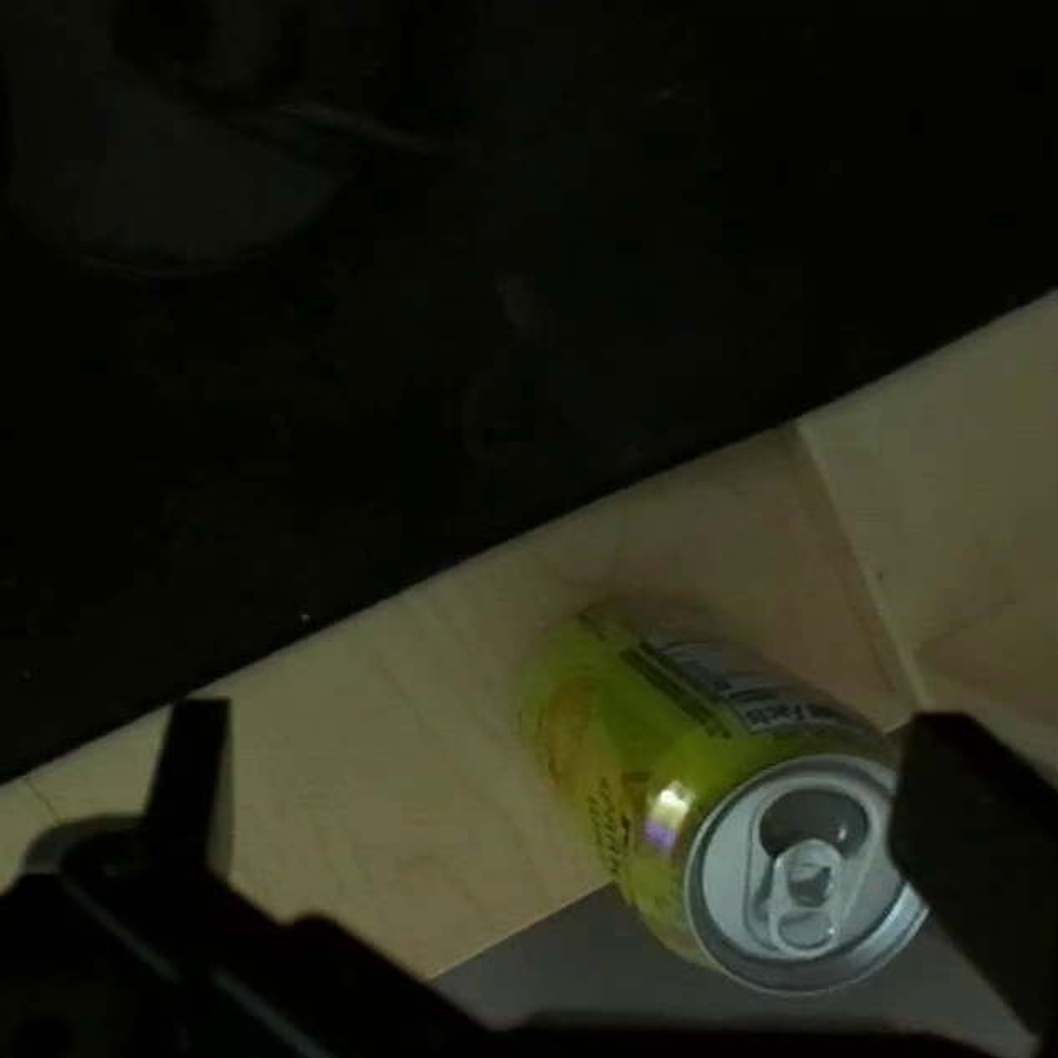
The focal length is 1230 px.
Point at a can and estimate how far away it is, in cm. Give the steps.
Pixel: (722, 771)
Edges: (647, 925), (791, 677)
Span in pixels = sqrt((791 - 647)^2 + (925 - 677)^2) = 287 px
Real span ≈ 6.1 cm
Distance = focal length * real span / span in pixels = 1230 * 6.1 / 287 = 26.1 cm
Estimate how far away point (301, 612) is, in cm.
34.7
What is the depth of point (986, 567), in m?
0.35
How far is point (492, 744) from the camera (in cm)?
36.4
